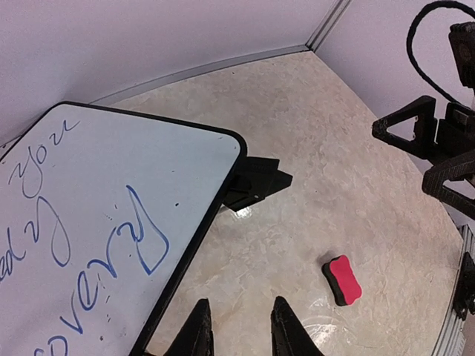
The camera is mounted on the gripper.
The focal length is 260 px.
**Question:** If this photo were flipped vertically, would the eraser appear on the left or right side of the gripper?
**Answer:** Right

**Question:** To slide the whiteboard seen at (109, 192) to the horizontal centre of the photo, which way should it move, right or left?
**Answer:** Right

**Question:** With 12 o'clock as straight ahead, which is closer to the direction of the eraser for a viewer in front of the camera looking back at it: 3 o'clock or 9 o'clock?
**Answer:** 9 o'clock

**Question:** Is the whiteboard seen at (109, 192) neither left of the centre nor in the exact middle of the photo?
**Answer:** No

